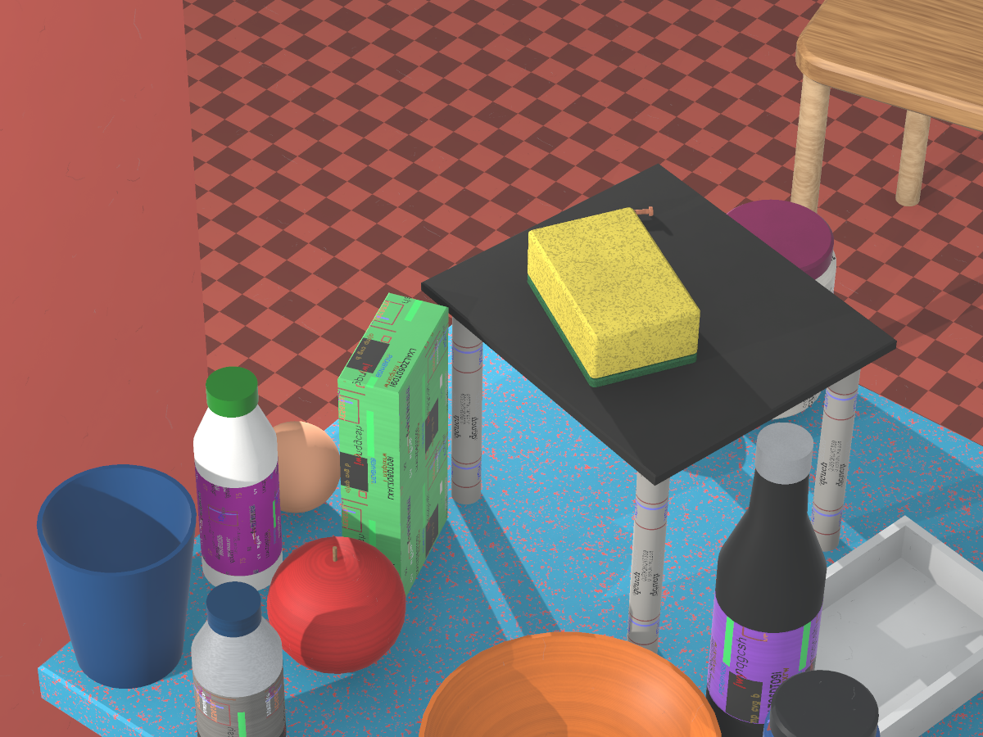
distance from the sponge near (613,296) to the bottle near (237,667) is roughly 1 foot
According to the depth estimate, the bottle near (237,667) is 5 feet from the camera.
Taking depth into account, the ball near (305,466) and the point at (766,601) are 1 foot apart.
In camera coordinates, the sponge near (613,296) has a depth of 6 feet.
